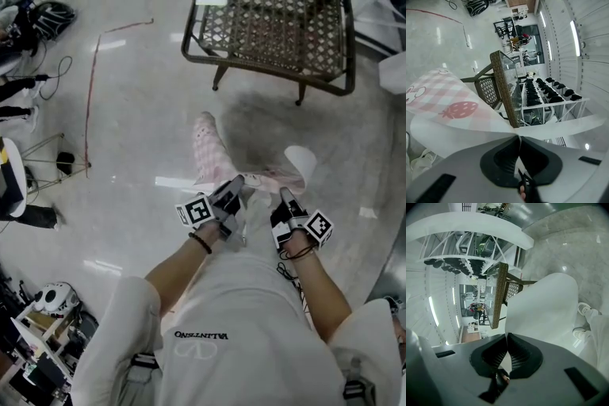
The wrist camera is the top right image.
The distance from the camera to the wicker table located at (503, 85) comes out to 42.1 cm.
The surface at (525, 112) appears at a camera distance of 124.3 cm.
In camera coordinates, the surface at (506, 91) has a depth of 43.5 cm.
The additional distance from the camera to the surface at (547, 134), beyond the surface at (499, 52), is 73.4 cm.
